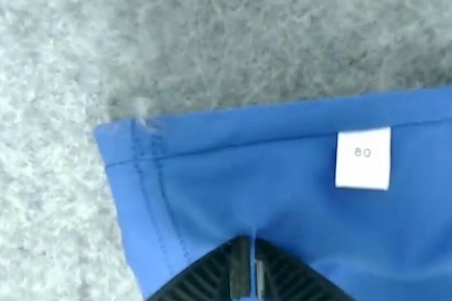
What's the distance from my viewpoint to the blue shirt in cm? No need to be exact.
12 centimeters

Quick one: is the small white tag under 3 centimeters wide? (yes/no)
yes

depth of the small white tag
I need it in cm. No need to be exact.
11 centimeters

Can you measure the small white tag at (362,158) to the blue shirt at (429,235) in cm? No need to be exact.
3 centimeters

